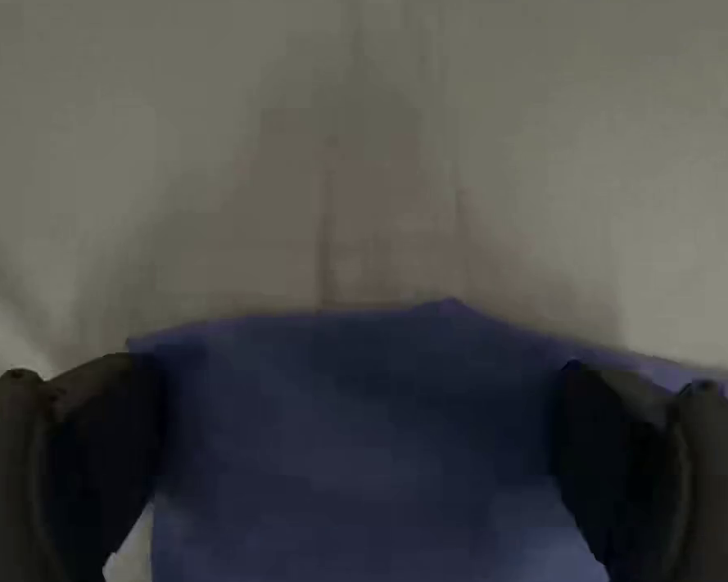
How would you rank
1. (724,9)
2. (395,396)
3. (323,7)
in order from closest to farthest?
(395,396), (323,7), (724,9)

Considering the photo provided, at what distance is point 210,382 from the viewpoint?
0.354 ft

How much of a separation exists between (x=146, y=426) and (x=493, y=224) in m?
0.099

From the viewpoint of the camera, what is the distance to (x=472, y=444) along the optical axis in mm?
109

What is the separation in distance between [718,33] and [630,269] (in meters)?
0.146

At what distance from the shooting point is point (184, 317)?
0.109 m

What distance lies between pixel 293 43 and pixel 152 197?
2.58 inches

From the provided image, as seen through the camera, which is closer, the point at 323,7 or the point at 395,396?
the point at 395,396

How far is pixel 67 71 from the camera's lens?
0.121 metres

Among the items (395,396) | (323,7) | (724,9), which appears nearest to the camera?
(395,396)

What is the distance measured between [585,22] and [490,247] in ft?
0.348

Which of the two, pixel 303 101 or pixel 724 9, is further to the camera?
pixel 724 9

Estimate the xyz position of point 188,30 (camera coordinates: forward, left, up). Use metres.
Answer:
(0.128, 0.059, 0.082)

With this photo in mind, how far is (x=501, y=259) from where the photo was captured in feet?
0.390

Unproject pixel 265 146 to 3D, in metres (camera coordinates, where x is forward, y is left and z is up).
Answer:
(0.120, 0.027, 0.039)

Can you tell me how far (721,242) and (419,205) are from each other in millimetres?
105

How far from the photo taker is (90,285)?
10.8 cm

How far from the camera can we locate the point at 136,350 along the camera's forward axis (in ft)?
0.345

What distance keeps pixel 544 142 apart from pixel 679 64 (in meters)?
0.086

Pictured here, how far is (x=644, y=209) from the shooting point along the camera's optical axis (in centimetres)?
12.6

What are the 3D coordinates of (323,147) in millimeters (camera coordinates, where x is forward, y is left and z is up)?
(122, 11, 39)

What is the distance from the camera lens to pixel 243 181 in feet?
0.387

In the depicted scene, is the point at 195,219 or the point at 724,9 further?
the point at 724,9
